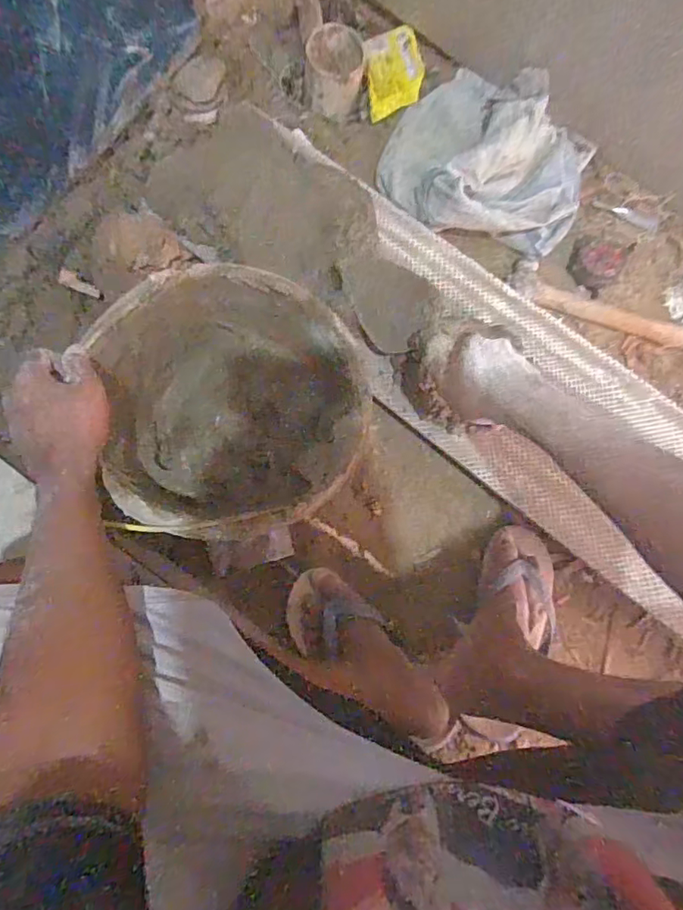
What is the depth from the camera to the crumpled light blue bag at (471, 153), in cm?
74.2
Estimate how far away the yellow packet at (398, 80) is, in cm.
81.5
